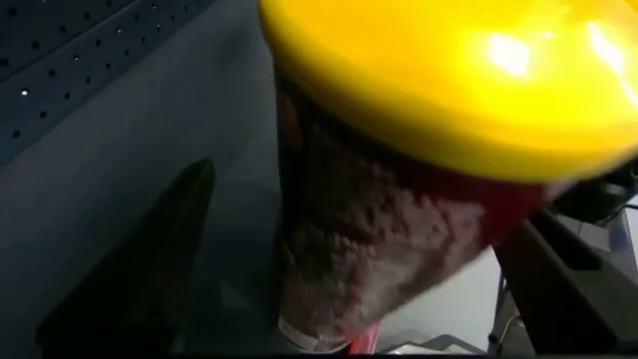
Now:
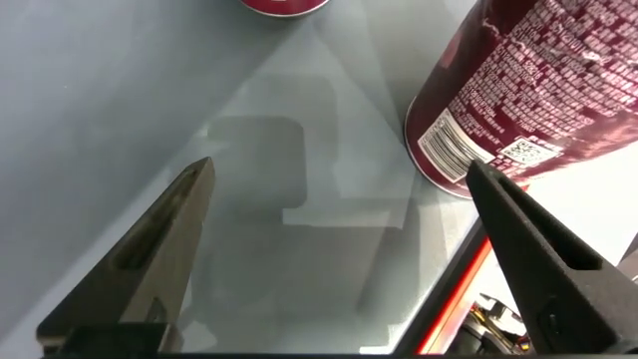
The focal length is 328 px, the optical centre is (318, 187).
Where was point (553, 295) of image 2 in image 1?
on the gripper
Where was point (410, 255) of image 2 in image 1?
out of view
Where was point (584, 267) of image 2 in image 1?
on the gripper
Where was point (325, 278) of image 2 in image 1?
out of view
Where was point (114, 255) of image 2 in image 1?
on the gripper
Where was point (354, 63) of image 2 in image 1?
[232, 249]
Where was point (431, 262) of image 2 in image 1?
out of view
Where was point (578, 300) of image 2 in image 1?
on the gripper
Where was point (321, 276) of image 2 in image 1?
out of view
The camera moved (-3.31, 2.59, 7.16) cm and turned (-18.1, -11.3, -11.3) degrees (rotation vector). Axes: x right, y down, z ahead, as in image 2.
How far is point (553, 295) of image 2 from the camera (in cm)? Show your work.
Match in image 1: it moves with the camera, so can't triangulate
Depth ~ 8.2 cm
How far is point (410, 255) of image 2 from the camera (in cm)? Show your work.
Match in image 1: out of view, so can't triangulate
Depth ~ 14.5 cm
